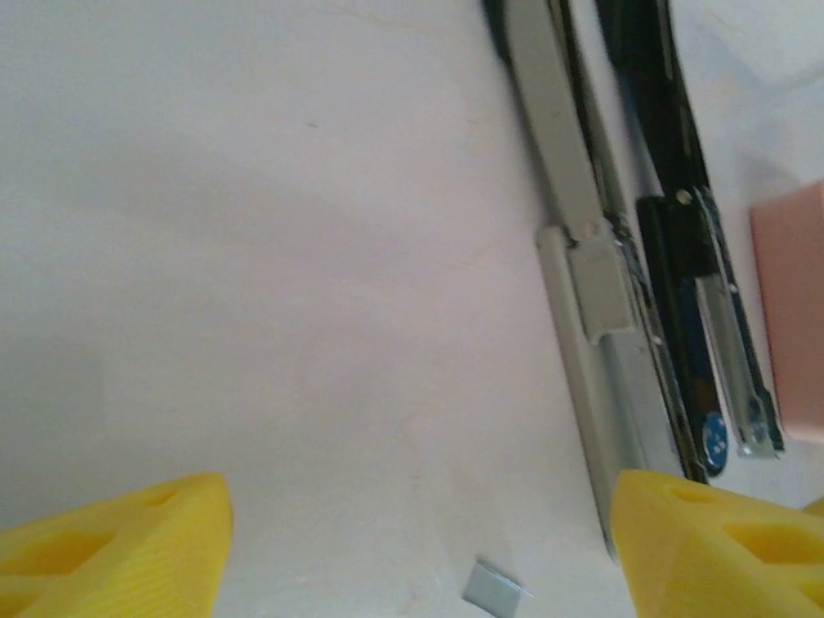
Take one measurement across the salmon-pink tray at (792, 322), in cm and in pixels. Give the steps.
Physical size ≈ 15.9 cm
Edges: (786, 195), (786, 430)
Apparent size = 430 − 195 = 235 px
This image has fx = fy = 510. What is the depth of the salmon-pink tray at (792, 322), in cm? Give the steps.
Depth = focal length × physical size ÷ apparent size = 510 × 15.9 ÷ 235 = 34.5 cm
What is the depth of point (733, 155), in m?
0.353
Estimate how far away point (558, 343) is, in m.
0.211
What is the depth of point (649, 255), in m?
0.261
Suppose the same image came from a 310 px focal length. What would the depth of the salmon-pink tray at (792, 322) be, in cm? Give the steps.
Depth = focal length × physical size ÷ apparent size = 310 × 15.9 ÷ 235 = 21.0 cm
